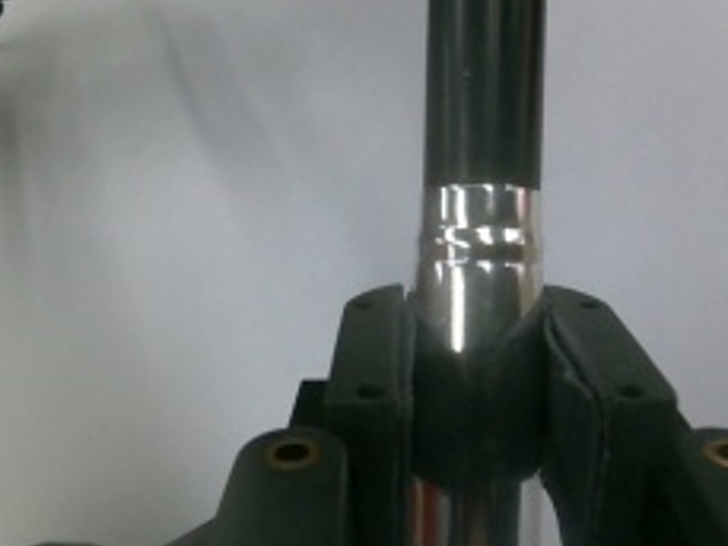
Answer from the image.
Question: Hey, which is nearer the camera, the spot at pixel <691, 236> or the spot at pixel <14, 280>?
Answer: the spot at pixel <691, 236>

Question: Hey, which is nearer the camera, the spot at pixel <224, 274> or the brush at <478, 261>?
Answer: the brush at <478, 261>

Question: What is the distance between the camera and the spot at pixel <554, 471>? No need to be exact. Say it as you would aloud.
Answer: eight centimetres

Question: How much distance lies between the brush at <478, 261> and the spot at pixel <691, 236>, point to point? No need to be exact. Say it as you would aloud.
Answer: seventeen centimetres

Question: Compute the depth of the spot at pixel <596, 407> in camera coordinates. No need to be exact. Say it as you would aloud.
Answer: seven centimetres

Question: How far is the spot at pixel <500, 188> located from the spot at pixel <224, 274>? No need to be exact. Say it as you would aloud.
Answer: twenty centimetres

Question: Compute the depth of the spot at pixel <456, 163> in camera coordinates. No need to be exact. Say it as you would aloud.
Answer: eight centimetres

